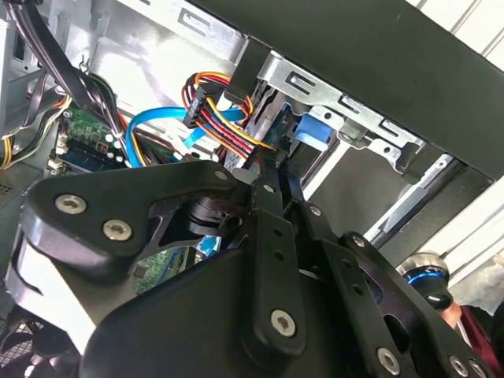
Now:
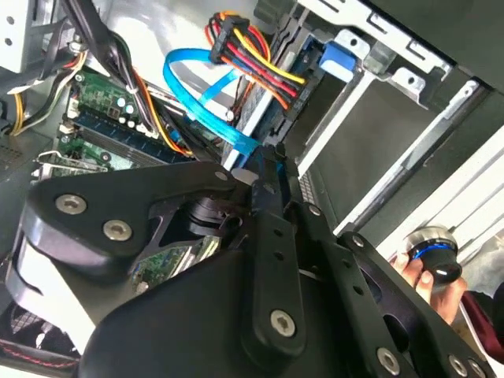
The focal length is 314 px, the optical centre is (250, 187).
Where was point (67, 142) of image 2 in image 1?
[56, 174]
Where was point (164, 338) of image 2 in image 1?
on the gripper
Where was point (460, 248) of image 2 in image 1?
[452, 273]
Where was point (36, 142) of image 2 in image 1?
[26, 174]
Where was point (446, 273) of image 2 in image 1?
[438, 299]
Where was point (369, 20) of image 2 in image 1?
[341, 100]
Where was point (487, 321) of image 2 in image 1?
[483, 336]
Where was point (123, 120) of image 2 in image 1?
[111, 155]
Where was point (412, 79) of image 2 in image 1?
[388, 148]
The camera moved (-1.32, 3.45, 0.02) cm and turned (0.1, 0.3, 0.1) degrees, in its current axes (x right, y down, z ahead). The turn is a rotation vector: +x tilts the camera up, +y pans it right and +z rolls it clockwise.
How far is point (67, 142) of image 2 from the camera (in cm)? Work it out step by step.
Same point in image 1: (56, 174)
Lens distortion: small
With the camera's turn undone = (56, 174) rotated by (-0.1, -0.3, -0.1) degrees = (54, 175)
Shift in y = 175 - 142 = 33 px
Pixels from centre = 175 - 187 = -12 px
Depth = (focal length * move down - pixels from centre * move ahead) / shift = (314 * 3.45 - (-12) * 0.02) / 33 = (1083.3 - (-0.24)) / 33 = 1083.54 / 33 = 32.8 cm
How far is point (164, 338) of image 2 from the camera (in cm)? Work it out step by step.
Same point in image 1: it moves with the camera, so can't triangulate
Depth ≈ 5.7 cm
